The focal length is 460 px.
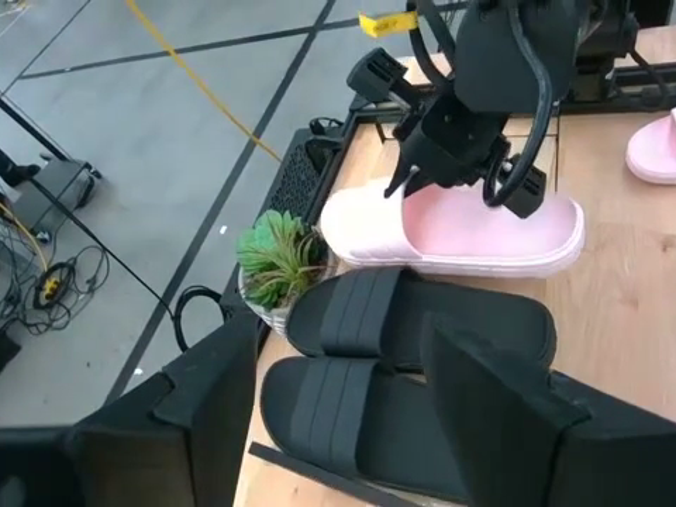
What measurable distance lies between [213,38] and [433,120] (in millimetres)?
3374

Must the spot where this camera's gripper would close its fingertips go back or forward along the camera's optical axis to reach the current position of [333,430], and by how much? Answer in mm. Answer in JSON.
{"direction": "forward", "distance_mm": 245}

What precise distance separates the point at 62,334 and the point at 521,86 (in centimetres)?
242.0

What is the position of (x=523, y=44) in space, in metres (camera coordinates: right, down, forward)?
(0.094, -0.107, 0.241)

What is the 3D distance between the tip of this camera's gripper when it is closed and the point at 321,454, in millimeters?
282

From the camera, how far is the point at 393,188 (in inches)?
16.61

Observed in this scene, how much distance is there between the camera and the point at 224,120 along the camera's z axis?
262.8 centimetres

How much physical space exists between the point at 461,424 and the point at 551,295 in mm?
535

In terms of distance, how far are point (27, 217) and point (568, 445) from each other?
3154mm

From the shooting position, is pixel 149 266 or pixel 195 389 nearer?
pixel 195 389

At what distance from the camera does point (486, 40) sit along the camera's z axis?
251 mm

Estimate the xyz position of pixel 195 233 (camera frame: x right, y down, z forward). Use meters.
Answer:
(-0.705, -0.100, 2.191)

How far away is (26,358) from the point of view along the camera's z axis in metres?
2.123

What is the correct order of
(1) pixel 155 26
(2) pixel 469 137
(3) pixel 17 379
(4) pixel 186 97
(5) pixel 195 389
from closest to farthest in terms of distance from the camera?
(5) pixel 195 389
(2) pixel 469 137
(3) pixel 17 379
(4) pixel 186 97
(1) pixel 155 26

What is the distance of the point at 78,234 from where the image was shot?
253.3 cm

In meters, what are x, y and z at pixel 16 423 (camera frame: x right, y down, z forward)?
(-1.449, 0.765, 1.917)

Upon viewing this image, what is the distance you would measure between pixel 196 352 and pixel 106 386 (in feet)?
6.888

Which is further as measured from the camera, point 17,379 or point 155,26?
point 155,26

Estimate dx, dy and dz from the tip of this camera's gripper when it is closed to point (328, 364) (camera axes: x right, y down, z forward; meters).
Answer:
(-0.010, 0.074, 0.279)

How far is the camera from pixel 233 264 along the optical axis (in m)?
1.996

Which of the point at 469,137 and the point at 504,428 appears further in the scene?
the point at 469,137

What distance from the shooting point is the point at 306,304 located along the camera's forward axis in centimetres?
45.9

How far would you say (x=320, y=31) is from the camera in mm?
2778

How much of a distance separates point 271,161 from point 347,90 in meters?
0.540

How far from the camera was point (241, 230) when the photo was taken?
2.096 meters

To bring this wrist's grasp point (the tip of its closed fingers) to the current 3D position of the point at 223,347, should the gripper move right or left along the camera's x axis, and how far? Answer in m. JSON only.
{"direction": "left", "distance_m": 0.023}

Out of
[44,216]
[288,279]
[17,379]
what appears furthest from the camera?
[44,216]
